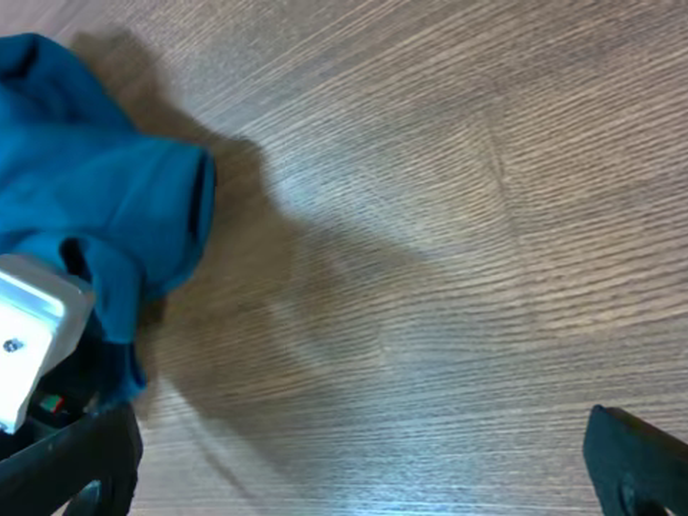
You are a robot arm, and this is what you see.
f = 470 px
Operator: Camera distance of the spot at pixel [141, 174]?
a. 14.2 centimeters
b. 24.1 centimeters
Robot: b
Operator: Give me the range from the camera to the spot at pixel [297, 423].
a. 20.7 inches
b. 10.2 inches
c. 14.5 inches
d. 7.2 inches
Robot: b
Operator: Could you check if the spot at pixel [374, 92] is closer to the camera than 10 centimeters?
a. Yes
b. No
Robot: b
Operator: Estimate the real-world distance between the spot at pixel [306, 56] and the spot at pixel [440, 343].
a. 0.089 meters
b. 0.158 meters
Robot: b
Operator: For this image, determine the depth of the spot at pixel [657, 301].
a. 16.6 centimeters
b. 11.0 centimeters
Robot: a
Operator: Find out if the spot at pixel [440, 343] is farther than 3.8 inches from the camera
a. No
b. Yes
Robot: b
